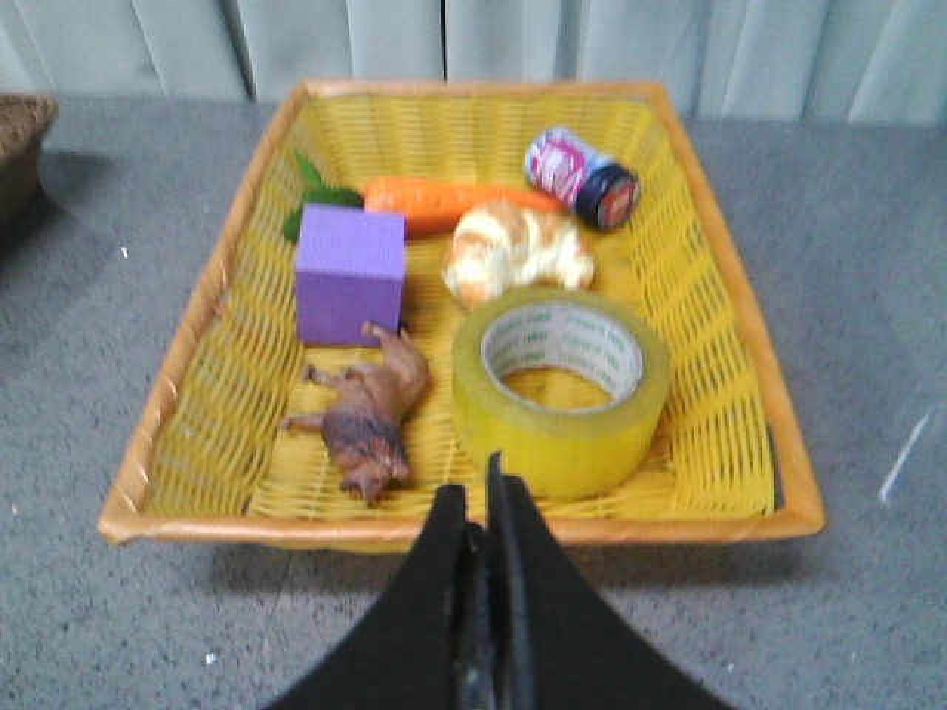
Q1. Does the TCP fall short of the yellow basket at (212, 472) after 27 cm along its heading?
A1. nope

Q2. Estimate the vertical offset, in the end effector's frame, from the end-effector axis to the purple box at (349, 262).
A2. 3.3 cm down

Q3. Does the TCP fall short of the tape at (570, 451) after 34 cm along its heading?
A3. nope

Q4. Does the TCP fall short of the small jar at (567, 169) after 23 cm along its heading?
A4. yep

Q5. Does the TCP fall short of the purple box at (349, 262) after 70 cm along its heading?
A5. nope

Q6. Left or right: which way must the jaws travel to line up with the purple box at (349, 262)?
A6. left

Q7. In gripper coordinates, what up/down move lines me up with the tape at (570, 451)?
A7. 9.6 cm down

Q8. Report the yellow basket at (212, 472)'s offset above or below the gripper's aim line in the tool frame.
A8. 10.8 cm down

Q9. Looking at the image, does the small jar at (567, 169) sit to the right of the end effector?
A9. yep

